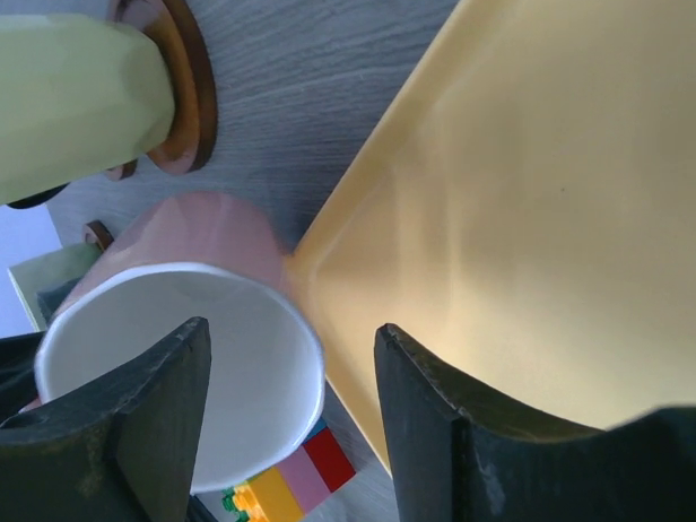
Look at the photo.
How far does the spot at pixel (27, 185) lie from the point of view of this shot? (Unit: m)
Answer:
about 0.217 m
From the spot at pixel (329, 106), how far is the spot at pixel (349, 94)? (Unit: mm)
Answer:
about 13 mm
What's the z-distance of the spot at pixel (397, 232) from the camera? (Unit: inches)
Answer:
about 7.3 in
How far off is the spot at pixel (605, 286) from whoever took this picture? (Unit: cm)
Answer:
about 13.6 cm
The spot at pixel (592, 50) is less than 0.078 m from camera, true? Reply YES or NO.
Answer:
NO
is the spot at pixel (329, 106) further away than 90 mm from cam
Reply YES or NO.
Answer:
YES
